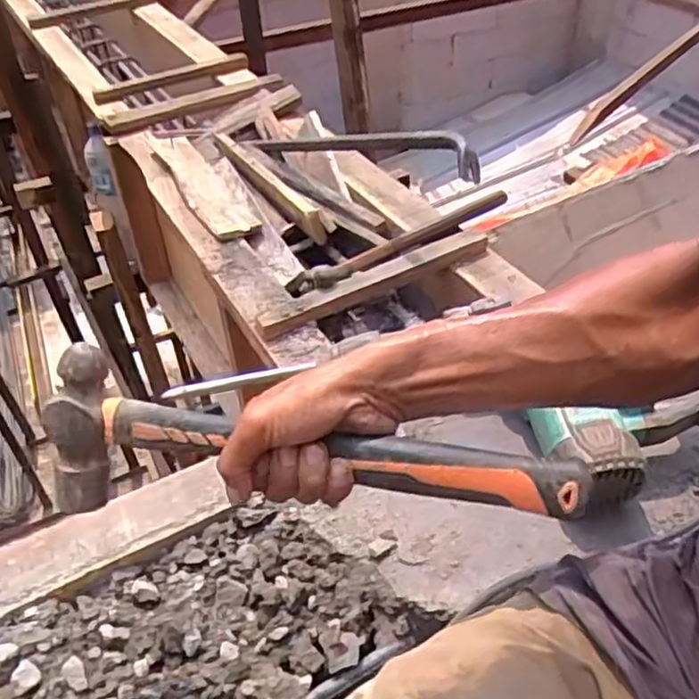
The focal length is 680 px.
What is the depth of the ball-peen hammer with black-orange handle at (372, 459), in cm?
44.6
